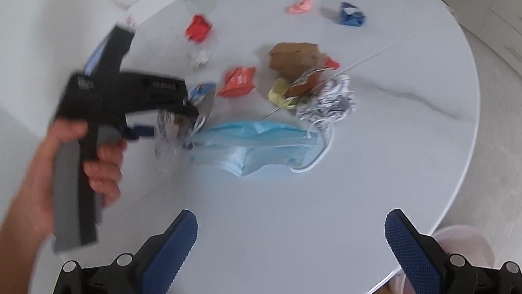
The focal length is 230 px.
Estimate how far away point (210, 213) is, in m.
0.25
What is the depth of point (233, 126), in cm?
26.7
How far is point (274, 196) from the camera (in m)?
0.25
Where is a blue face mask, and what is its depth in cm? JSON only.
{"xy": [238, 147], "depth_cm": 26.2}
